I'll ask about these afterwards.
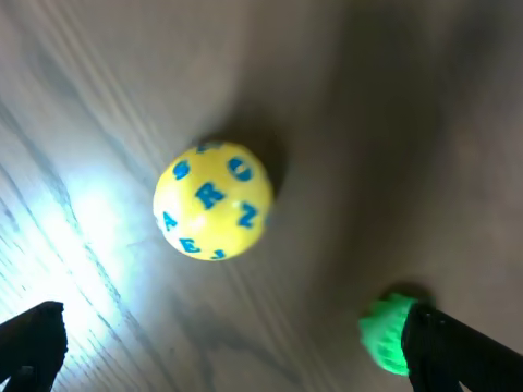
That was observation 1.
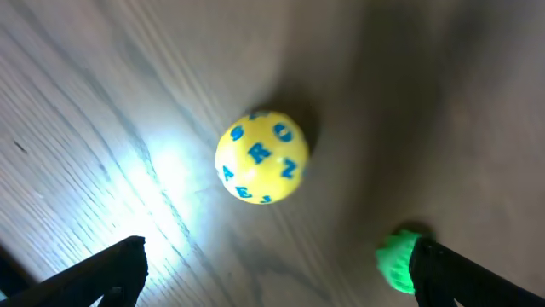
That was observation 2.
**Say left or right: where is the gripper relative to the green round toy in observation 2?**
left

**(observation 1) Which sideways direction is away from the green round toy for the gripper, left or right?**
left

